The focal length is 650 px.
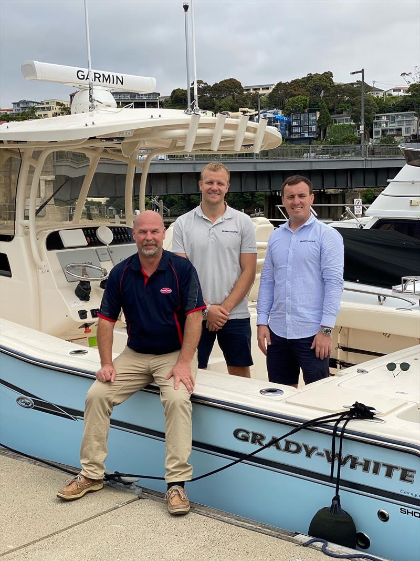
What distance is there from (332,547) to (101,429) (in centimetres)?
138

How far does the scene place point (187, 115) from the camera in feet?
16.6

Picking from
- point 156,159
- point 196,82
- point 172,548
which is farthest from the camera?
point 156,159

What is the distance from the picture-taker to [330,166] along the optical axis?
131 ft

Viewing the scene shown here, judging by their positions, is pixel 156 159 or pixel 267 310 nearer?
pixel 267 310

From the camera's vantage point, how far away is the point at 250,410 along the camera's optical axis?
3.61m

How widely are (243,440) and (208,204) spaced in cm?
145

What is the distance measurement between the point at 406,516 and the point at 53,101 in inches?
262

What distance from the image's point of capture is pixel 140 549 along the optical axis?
10.4 ft

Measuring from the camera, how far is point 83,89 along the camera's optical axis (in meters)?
5.59

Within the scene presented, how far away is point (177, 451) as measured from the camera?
3.49m

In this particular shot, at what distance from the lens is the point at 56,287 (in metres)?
5.41

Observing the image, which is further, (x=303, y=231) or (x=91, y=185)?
(x=91, y=185)

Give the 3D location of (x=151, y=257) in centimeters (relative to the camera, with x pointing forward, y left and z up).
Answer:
(364, 33, 13)

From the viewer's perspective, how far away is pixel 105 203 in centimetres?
626

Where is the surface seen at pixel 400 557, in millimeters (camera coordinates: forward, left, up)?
(3180, -931, -1351)

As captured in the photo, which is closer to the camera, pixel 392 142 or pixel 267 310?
pixel 267 310

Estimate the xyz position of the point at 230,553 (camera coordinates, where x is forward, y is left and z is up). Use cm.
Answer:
(311, -10, -130)

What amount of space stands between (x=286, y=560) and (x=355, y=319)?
109 inches

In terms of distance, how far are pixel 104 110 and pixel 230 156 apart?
32.8 metres

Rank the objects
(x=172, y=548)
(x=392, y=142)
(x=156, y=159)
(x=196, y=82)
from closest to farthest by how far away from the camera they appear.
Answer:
(x=172, y=548) → (x=196, y=82) → (x=156, y=159) → (x=392, y=142)

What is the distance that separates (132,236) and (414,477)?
3718mm

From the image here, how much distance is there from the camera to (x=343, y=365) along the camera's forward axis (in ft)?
18.5
